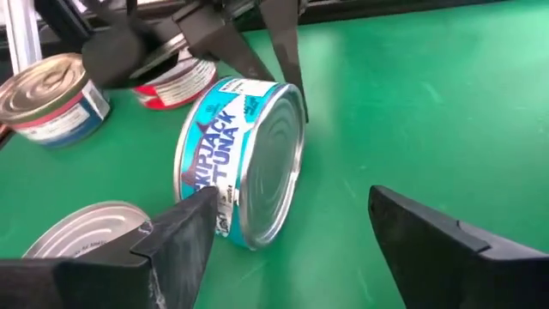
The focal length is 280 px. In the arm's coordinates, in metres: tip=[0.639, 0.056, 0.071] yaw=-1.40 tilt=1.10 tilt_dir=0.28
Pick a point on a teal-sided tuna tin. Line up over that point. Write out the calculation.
Teal-sided tuna tin: pixel (244, 159)
Spot straight below the gripper: (313, 258)
Gap right in the image ≈ -0.019 m
Gap up in the image ≈ 0.012 m
Image right, in the arm's axes = (cos(yaw), sin(yaw)) = (cos(-1.40), sin(-1.40)) = (0.170, -0.985)
Image up, in the arm's axes = (-sin(yaw), cos(yaw)) = (0.985, 0.170)
Move = gap right × image right + gap up × image up = -0.019 × (0.170, -0.985) + 0.012 × (0.985, 0.170) = (0.009, 0.021) m
Target = tip + move = (0.639, 0.056) + (0.009, 0.021) = (0.648, 0.077) m
Length of the move = √(0.009² + 0.021²) = 0.023 m
Lined up before the move (within 0.02 m)? 0.023 ≥ 0.02, so no
